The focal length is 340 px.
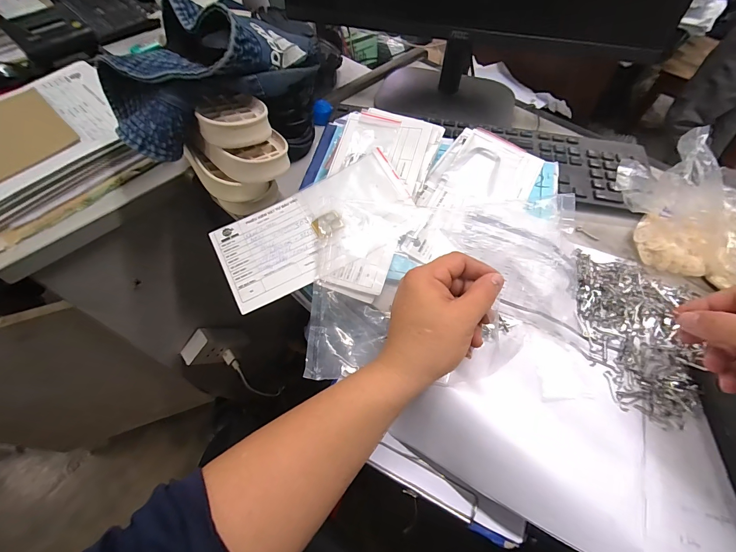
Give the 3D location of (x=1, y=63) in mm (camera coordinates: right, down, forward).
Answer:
(-617, -358, 568)

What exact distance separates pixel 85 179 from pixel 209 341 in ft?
1.151

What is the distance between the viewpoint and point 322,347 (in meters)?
0.323

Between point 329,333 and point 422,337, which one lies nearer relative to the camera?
point 422,337

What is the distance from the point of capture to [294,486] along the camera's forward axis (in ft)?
0.739

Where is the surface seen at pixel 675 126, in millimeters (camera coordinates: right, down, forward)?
(1003, -488, 1102)

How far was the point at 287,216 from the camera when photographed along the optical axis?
37.4 cm

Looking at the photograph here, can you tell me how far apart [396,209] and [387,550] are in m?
0.866

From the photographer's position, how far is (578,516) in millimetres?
257

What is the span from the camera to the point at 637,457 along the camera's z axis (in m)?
0.271

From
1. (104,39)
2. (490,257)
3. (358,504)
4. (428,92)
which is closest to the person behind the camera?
(490,257)

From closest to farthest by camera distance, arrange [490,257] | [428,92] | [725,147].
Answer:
1. [490,257]
2. [428,92]
3. [725,147]

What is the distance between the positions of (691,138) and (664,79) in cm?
128.5

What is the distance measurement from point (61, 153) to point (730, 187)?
29.51 inches

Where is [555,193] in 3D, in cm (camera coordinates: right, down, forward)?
(22.6, -9.9, 40.7)

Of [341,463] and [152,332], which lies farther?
[152,332]

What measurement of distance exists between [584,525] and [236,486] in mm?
257

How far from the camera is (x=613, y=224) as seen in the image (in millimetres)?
405

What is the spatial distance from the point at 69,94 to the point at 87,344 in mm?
414

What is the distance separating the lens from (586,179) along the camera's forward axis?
0.424 m

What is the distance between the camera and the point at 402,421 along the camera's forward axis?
33.1 centimetres

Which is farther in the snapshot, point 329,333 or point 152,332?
point 152,332

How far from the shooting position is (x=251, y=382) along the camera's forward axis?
714 mm
